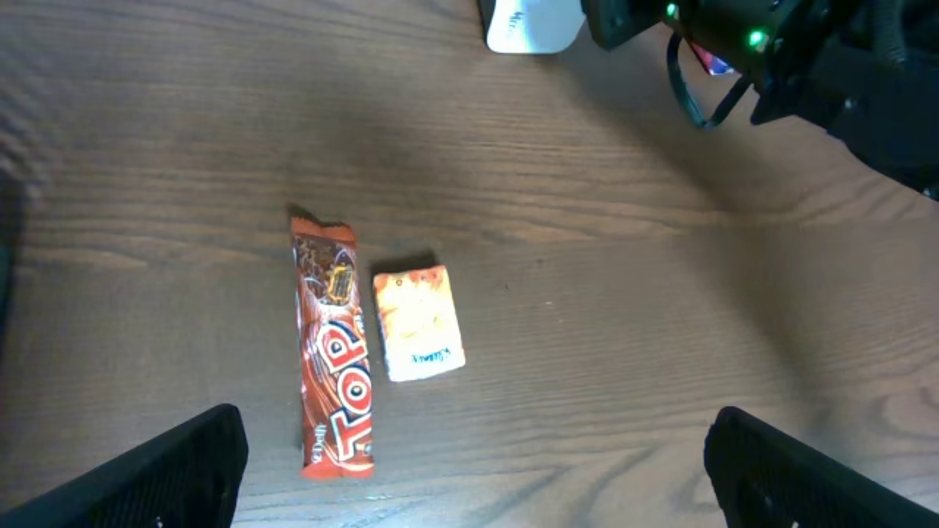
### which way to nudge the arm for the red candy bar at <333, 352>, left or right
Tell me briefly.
I'm going with left.

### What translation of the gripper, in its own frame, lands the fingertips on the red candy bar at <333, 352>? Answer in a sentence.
You'd move 9.4 cm to the left, 12.2 cm down and 19.2 cm forward.

